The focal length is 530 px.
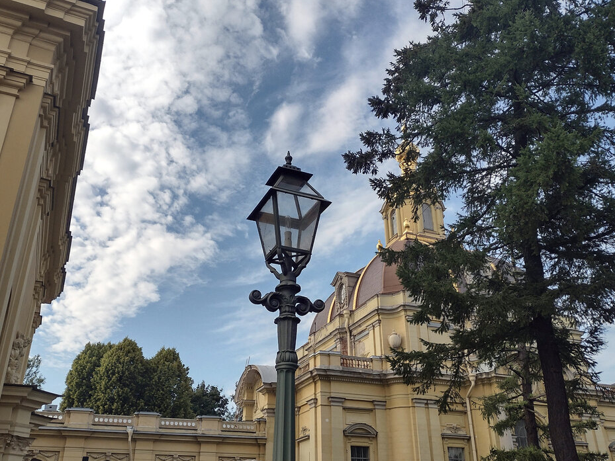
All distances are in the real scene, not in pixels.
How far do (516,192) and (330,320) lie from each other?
91.2 ft

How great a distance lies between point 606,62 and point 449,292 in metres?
6.20

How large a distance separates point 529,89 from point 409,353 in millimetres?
6916

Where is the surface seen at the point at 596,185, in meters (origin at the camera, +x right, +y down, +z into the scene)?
(6.23, -0.97, 11.40)

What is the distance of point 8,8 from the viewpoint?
9067mm

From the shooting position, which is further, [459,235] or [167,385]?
[167,385]

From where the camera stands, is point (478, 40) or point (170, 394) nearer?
point (478, 40)

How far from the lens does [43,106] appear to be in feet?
30.5

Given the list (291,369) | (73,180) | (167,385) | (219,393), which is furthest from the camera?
(219,393)

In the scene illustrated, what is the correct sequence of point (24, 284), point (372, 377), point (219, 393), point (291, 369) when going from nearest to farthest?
point (291, 369) < point (24, 284) < point (372, 377) < point (219, 393)

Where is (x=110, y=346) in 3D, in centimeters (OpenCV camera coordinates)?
(-1430, 847, 3849)

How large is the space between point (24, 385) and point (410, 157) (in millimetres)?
10887

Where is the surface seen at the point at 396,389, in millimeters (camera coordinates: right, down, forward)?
(4770, 8476, 28083)

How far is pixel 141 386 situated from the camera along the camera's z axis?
123 feet

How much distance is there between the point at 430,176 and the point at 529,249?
285 cm

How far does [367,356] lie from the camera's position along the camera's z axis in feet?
99.6

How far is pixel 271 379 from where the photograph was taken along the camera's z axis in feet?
108

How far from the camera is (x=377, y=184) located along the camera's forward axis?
14.3 meters

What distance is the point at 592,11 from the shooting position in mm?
12310

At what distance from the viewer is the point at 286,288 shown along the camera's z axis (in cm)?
493

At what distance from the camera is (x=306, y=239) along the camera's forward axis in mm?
5047

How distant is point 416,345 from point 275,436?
26820 millimetres

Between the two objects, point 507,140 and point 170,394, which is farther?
point 170,394
